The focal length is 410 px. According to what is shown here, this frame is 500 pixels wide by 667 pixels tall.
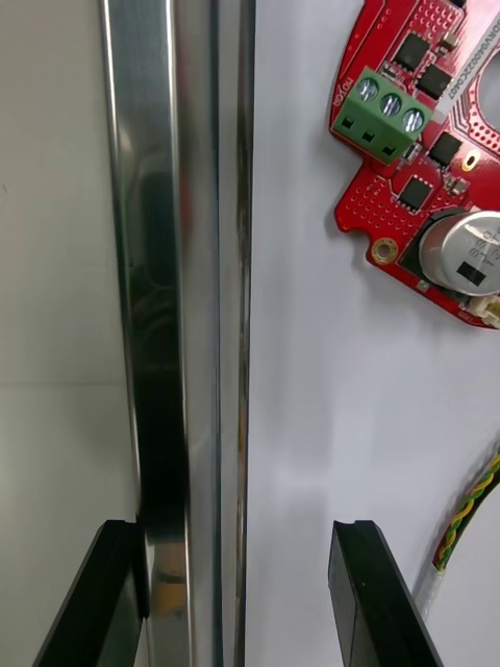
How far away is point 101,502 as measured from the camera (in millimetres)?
119

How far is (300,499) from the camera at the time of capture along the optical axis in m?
0.120

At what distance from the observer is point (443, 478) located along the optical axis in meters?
0.120

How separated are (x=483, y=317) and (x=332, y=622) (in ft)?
0.365

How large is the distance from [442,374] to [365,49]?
0.079 m

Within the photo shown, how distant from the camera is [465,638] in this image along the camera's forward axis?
14.0cm

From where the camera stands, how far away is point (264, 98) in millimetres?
87

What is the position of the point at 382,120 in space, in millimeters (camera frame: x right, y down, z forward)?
(27, -41, 78)

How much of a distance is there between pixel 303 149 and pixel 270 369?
5.3 centimetres

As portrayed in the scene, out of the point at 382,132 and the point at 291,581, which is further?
the point at 291,581

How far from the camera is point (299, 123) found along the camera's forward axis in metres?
0.089

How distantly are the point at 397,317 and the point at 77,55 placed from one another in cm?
9.3

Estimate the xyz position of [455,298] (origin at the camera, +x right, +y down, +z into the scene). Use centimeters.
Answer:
(5.0, -0.8, 9.4)

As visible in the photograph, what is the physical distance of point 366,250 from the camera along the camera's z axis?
0.098 m

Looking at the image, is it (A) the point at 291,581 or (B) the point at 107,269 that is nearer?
(B) the point at 107,269

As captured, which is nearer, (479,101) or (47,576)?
(479,101)

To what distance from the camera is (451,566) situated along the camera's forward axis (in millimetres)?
130

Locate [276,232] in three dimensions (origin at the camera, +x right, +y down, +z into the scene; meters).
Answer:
(0.008, -0.023, 0.096)

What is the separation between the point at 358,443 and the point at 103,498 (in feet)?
0.246

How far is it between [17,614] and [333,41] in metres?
0.184

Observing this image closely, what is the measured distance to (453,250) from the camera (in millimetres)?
76
